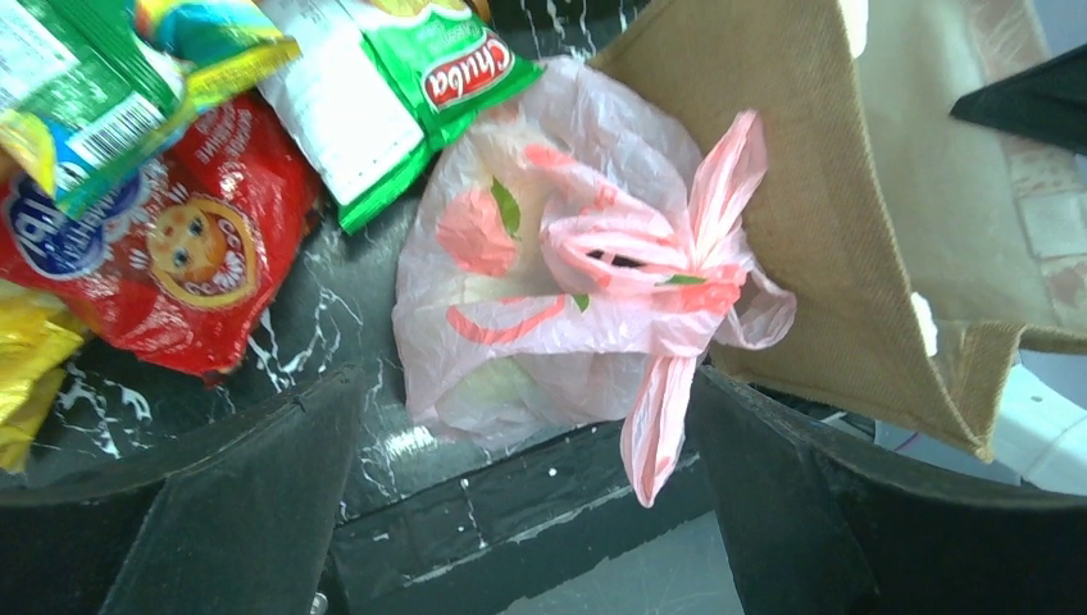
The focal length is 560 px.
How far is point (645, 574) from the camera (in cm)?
50.6
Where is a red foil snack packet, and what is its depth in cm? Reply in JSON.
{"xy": [168, 265], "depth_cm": 33.4}
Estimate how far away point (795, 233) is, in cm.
34.5
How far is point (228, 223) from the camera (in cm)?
33.0
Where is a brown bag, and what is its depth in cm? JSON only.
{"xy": [960, 229], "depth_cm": 35.8}
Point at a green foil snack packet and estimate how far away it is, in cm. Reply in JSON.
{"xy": [405, 67], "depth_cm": 34.8}
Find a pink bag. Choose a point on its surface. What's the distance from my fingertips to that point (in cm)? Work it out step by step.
Where the fingertips would meet: at (524, 379), depth ≈ 14.9 cm
Pink bag: at (572, 276), depth ≈ 31.5 cm
Forward = object depth - fingertip depth = 31.5 - 14.9 = 16.6 cm
Right of the fingertips ≈ 2.4 cm
Down from the fingertips ≈ -3.9 cm
Straight-line distance = sqrt(forward^2 + right^2 + down^2) = sqrt(16.6^2 + 2.4^2 + (-3.9)^2) = 17.2 cm
